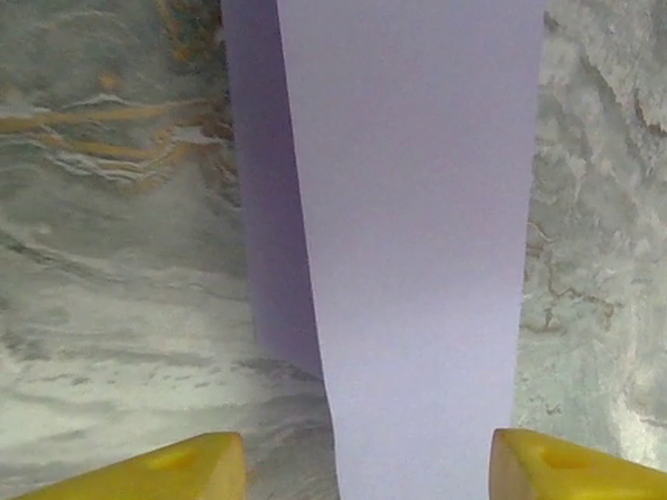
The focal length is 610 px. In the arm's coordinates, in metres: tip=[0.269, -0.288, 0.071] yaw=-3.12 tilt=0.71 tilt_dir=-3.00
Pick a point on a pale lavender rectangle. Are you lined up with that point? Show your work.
Pale lavender rectangle: at (257, 73)
Where the gripper would land if lowered vertically: (195, 324)
Gap right in the picture ≈ 0.018 m
Gap up in the picture ≈ 0.053 m
Picture right, in the arm's axes = (cos(yaw), sin(yaw)) = (cos(-3.12), sin(-3.12)) = (-1.000, -0.022)
Picture up, in the arm's axes = (-sin(yaw), cos(yaw)) = (0.022, -1.000)
Move = gap right · picture right + gap up · picture up = 0.018 · (-1.000, -0.022) + 0.053 · (0.022, -1.000) = (-0.017, -0.053) m
New position = tip + move = (0.269, -0.288) + (-0.017, -0.053) = (0.252, -0.341) m
Length of the move = √((-0.017)² + (-0.053)²) = 0.056 m
Lined up (within 0.02 m)? 0.056 ≥ 0.02, so no
